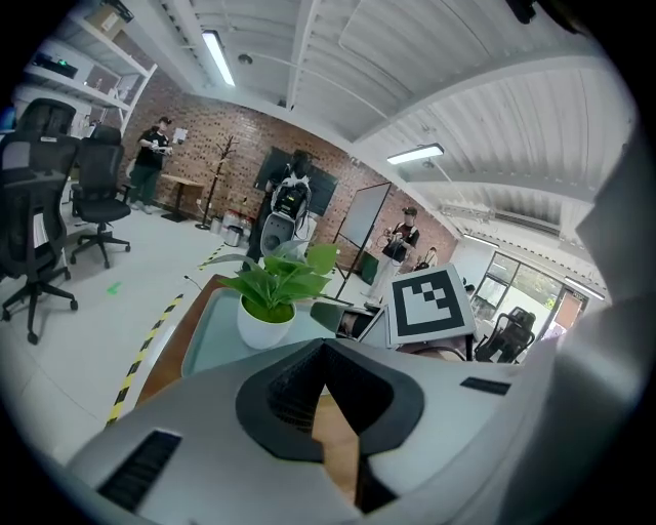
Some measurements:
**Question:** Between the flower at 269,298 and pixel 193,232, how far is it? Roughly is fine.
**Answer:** 10ft

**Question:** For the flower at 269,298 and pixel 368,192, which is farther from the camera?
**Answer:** pixel 368,192

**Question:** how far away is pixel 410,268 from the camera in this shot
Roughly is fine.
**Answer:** 15ft

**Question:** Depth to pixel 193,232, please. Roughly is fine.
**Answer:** 7ft

